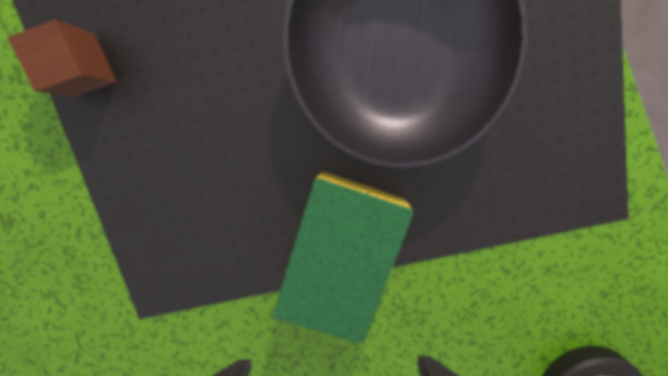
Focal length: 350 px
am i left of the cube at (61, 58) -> No.
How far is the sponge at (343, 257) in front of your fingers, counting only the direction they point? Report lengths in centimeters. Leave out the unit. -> 10.0
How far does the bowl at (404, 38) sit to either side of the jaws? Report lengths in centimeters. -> right by 4.7
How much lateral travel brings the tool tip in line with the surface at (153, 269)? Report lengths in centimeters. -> left by 16.0
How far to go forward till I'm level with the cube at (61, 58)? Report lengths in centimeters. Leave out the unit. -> 11.0
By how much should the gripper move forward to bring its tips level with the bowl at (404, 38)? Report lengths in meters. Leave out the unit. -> 0.140
